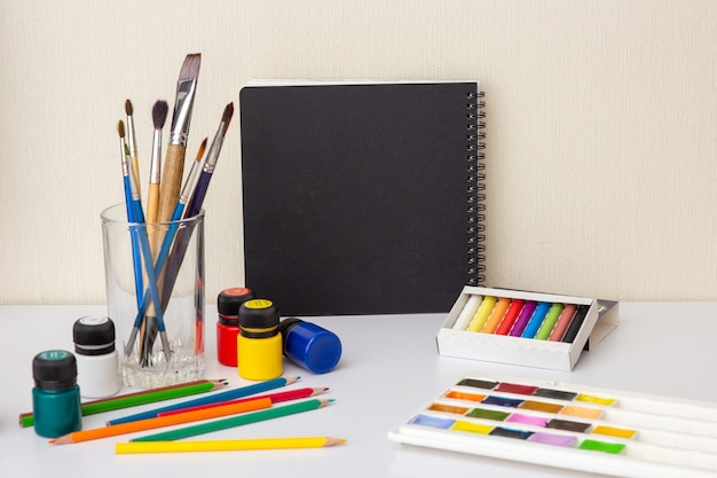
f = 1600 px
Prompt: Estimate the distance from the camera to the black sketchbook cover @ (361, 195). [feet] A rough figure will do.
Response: 5 feet

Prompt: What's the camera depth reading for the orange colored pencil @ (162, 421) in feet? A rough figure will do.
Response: 4 feet

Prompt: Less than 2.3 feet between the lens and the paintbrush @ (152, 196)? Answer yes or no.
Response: No

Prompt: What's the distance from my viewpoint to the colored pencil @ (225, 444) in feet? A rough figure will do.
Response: 4 feet

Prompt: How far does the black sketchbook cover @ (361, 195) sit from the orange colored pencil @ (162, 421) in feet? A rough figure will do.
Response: 1 foot

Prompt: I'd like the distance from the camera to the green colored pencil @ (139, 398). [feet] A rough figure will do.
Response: 4 feet

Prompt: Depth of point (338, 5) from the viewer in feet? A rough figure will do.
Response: 5 feet

